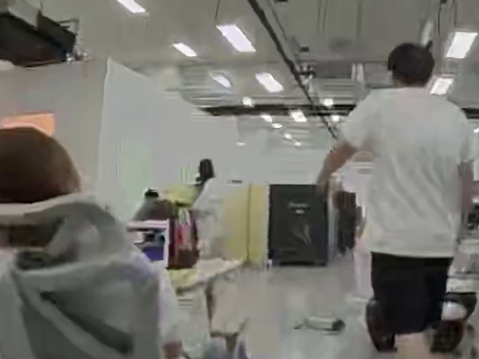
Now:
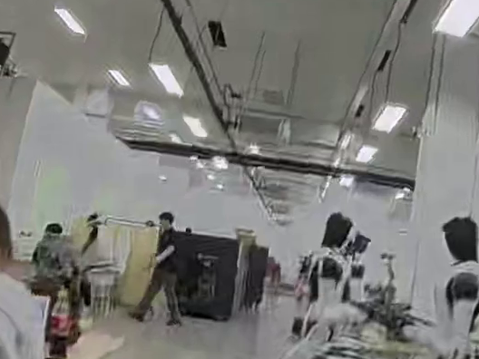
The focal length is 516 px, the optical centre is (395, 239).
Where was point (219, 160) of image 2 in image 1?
[297, 114]
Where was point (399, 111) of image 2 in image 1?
[470, 36]
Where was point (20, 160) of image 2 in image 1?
[102, 140]
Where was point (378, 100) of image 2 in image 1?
[446, 30]
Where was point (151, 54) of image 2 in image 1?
[217, 17]
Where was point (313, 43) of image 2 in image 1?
out of view
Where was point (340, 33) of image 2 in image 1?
out of view
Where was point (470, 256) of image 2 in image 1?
out of view
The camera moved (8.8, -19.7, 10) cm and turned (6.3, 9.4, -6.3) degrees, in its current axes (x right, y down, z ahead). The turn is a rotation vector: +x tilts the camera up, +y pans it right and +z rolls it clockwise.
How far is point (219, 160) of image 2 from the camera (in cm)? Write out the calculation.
Match in image 1: (297, 114)
Lens distortion: too large to triangulate
Estimated depth ≈ 755.1 cm
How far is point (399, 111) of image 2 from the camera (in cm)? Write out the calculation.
Match in image 1: (470, 36)
Lens distortion: too large to triangulate
Estimated depth ≈ 680.9 cm
